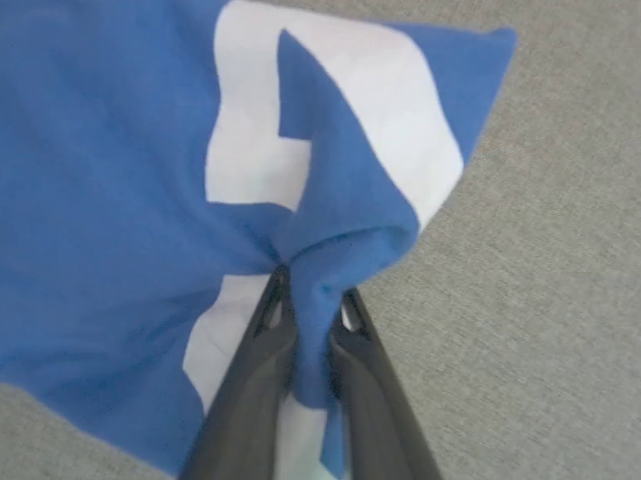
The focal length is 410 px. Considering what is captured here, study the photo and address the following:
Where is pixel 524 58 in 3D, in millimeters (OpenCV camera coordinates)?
(85, -75, 173)

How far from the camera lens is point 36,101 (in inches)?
4.48

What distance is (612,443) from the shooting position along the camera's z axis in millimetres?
173

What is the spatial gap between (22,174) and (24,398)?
0.086m

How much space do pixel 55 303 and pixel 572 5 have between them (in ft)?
0.770

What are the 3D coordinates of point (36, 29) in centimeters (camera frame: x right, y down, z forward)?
(-8.4, -6.3, 11.3)

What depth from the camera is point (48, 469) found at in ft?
0.467

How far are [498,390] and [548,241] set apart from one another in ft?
0.205

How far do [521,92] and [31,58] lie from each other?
0.178 m

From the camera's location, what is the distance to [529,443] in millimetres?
166

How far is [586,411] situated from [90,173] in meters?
0.203

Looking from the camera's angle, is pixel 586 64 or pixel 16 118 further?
pixel 586 64

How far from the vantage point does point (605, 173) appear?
17.7 centimetres

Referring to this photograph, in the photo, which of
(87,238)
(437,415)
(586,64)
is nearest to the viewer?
(87,238)

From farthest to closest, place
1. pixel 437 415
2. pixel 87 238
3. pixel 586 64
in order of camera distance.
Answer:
pixel 586 64 → pixel 437 415 → pixel 87 238

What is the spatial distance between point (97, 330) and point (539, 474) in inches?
6.88

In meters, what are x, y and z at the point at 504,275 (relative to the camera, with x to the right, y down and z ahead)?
(0.072, 0.014, 0.165)

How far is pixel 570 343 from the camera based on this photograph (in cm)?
16.9

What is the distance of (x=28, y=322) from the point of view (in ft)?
0.383

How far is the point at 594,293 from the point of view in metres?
0.172

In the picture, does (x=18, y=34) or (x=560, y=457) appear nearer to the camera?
(x=18, y=34)

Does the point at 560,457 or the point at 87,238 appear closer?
the point at 87,238

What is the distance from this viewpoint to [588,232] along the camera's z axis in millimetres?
173
